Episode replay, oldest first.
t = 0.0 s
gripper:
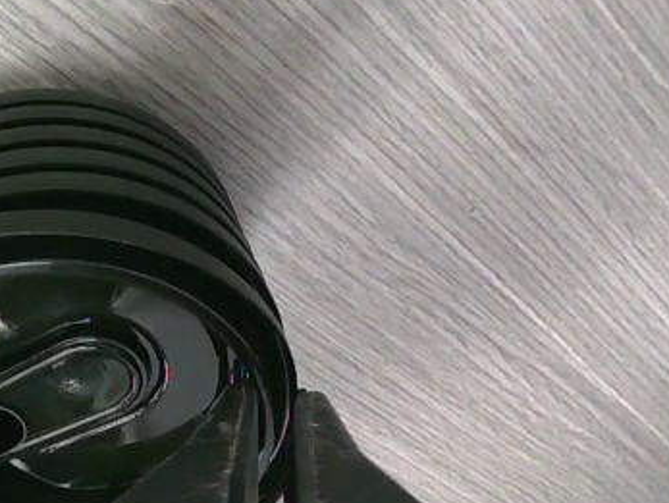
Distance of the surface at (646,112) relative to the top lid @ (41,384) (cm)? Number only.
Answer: 17.2
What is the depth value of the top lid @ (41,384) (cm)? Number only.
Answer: 14.8
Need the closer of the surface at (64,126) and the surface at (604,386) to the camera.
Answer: surface at (64,126)
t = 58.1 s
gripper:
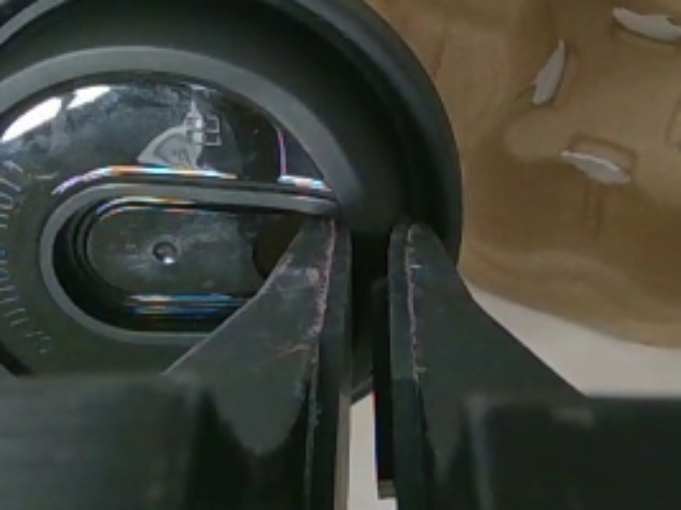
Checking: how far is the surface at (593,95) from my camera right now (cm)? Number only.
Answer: 28.9
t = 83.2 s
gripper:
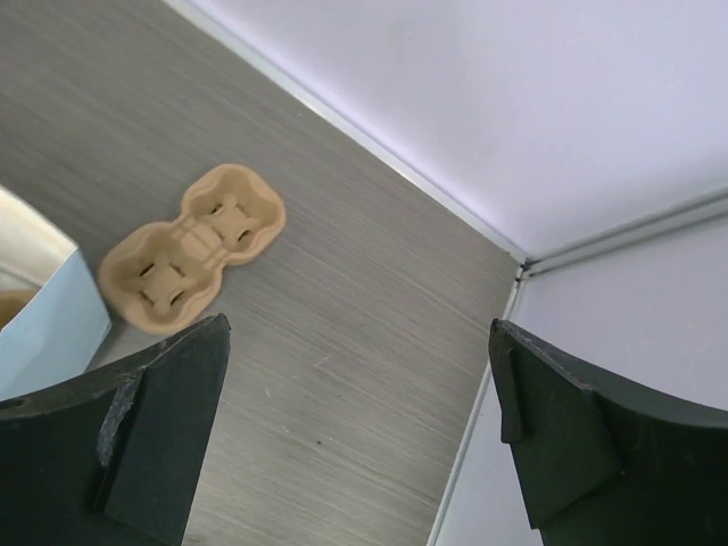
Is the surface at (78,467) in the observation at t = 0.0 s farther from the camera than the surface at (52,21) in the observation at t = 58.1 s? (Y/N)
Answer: Y
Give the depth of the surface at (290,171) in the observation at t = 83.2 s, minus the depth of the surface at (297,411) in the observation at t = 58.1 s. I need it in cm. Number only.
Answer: 54.3
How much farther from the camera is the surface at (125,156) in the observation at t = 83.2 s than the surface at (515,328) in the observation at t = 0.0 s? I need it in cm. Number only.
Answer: 29.0
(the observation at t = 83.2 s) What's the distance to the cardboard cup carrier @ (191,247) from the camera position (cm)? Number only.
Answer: 48.0
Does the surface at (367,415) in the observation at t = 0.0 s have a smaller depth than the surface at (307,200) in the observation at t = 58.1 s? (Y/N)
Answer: N
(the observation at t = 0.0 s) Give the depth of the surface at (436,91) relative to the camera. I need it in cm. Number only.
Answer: 20.1
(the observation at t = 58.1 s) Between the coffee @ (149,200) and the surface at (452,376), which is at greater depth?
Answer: coffee @ (149,200)
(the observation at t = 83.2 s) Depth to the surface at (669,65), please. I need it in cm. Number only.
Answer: 45.2
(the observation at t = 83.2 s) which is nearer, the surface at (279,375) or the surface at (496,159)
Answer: surface at (279,375)
